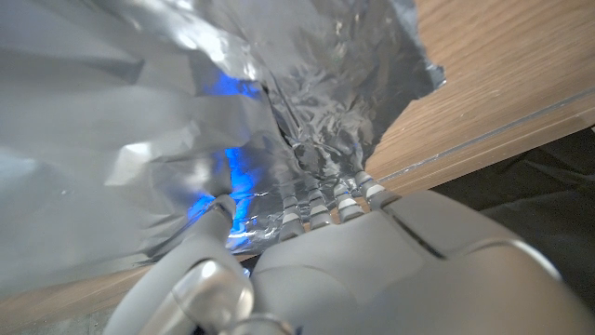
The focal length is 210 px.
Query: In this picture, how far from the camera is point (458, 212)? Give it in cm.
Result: around 6.2 centimeters
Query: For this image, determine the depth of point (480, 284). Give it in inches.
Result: around 1.9 inches
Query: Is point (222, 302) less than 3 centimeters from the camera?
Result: no
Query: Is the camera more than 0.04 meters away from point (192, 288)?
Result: yes
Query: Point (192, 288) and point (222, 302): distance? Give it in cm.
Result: around 0.8 centimeters
